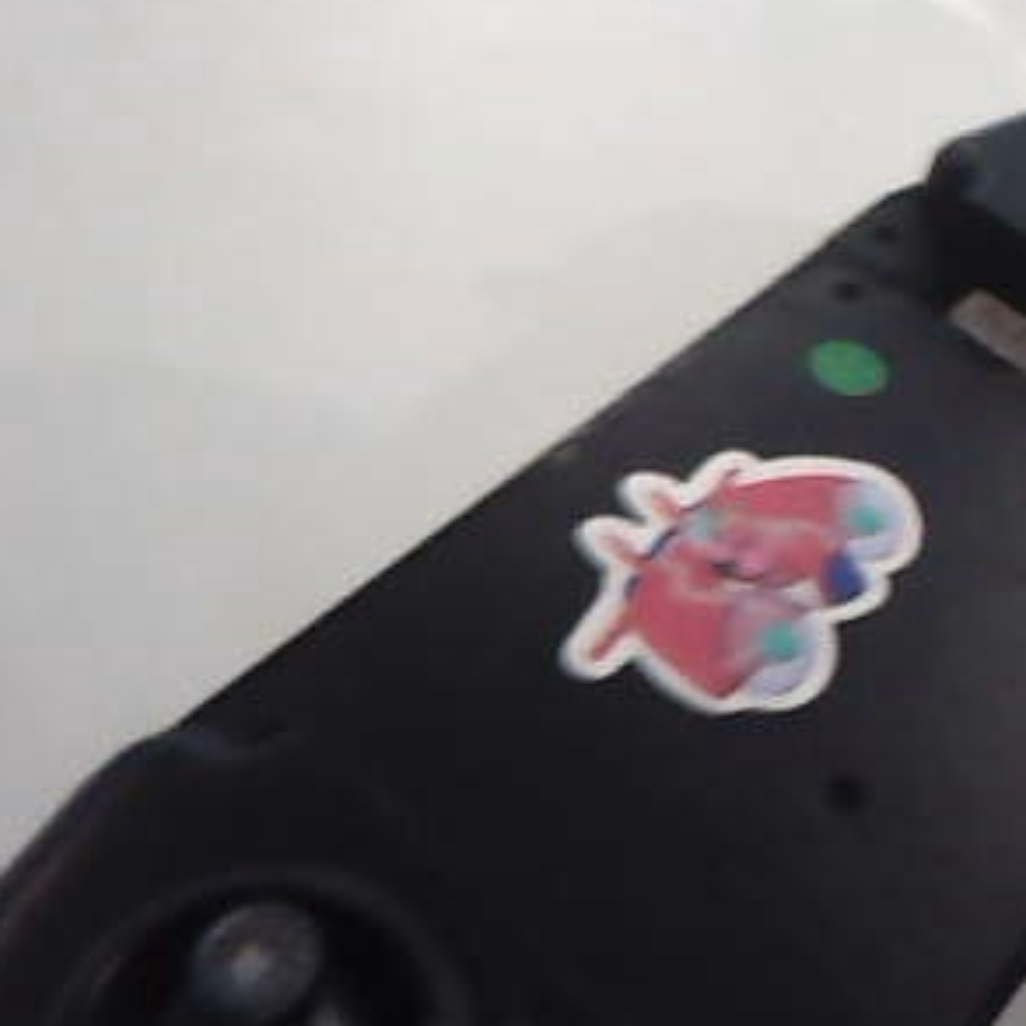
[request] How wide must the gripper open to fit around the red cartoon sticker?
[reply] The red cartoon sticker: about 3.7 cm.
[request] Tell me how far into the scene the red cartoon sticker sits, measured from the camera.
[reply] Estimated at 18.7 cm.
